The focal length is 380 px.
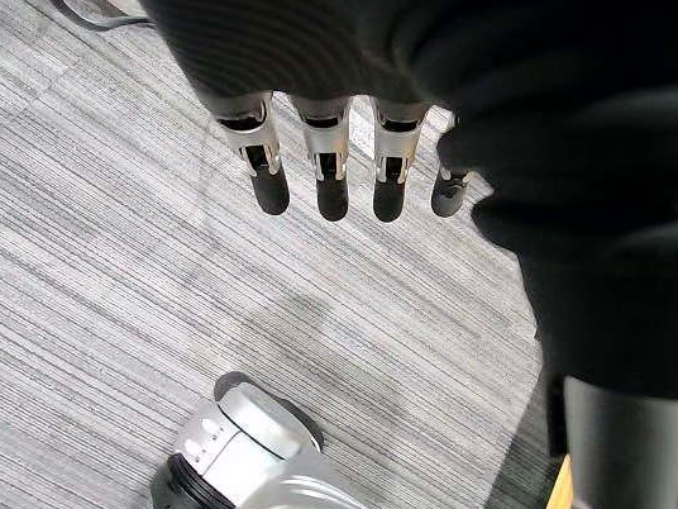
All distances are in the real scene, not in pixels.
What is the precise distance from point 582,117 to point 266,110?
102mm

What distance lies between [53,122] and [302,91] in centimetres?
63.7

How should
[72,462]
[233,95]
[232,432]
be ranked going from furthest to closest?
[72,462] → [232,432] → [233,95]

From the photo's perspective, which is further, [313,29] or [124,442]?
[124,442]

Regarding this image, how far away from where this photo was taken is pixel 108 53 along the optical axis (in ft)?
2.01

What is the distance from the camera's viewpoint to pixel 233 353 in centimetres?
55.7

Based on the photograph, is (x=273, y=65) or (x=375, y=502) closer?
(x=273, y=65)

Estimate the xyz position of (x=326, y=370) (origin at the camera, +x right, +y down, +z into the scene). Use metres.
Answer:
(-0.018, 0.179, 0.584)

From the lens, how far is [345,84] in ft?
0.27

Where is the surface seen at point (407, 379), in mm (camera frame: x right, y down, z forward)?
(114, 206, 611)

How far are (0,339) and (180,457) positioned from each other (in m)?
0.38

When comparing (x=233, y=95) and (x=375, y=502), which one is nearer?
(x=233, y=95)

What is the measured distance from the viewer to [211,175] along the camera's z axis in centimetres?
60.9

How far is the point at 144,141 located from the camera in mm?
596

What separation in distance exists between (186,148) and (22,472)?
0.47 m

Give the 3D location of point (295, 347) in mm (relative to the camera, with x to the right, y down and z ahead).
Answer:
(-65, 142, 580)

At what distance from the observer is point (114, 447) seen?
49.8 cm

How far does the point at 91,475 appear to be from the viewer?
486mm

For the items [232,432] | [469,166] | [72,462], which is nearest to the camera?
[469,166]

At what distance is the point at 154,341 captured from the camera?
53.8 cm

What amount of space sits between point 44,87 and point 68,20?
0.12m

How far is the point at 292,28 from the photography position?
68 mm
